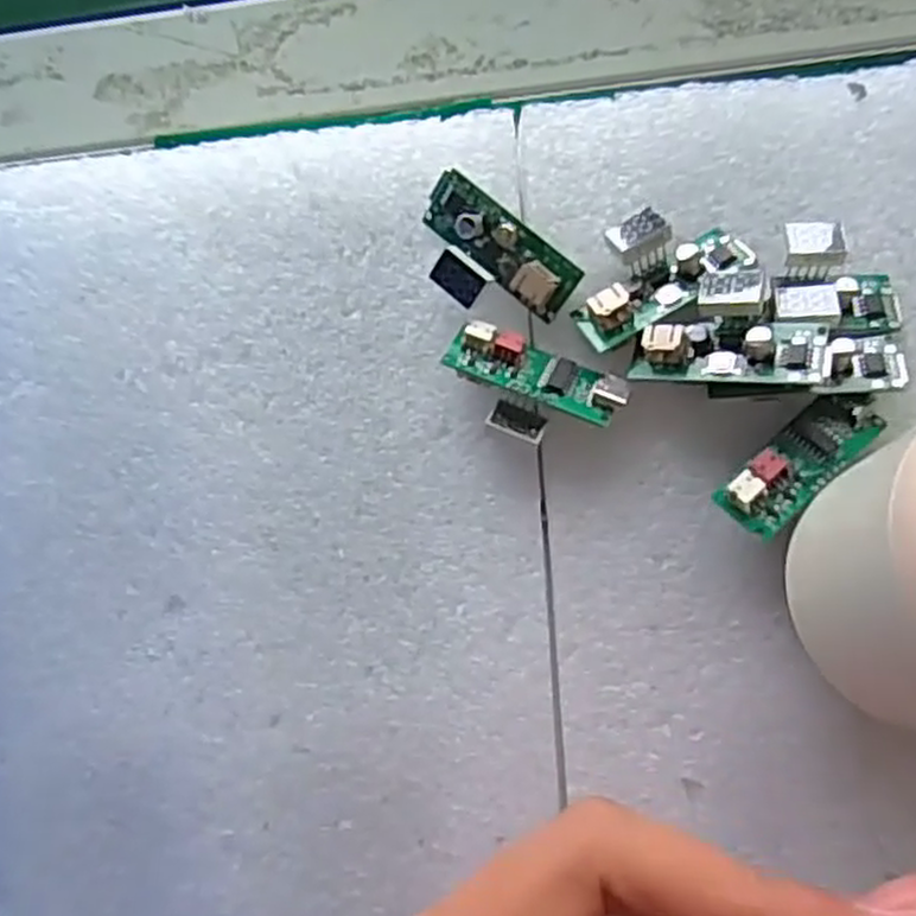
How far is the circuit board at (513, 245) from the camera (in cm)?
19.3
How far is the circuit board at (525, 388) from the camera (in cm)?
19.0
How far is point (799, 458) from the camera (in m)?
0.176
